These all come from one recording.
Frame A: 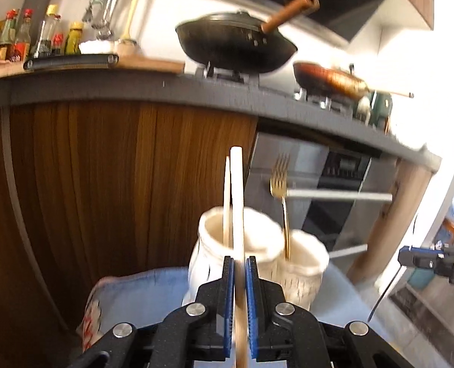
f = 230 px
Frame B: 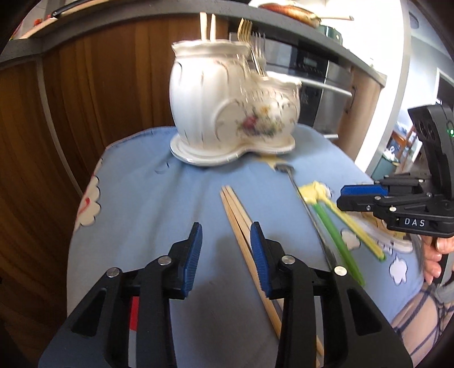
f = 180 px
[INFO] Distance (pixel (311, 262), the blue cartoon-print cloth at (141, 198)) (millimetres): 176
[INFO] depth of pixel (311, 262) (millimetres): 131
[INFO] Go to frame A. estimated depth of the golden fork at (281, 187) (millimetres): 309
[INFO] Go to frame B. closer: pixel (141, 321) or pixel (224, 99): pixel (141, 321)
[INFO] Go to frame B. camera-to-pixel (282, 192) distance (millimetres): 196
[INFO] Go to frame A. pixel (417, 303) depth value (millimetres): 989
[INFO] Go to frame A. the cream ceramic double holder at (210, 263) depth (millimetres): 205
